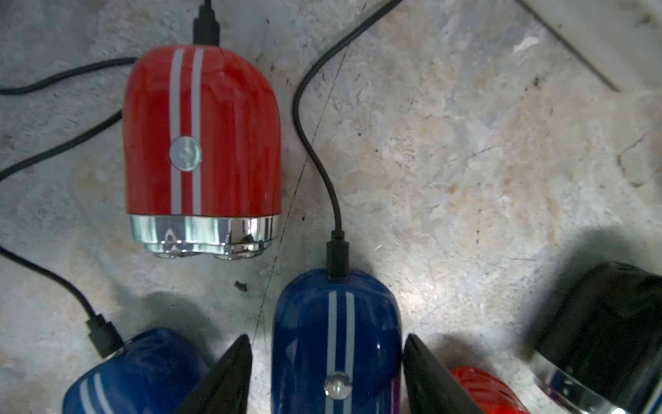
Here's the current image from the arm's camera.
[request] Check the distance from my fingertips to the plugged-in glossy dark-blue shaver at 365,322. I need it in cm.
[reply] I'd put it at 2.1 cm.
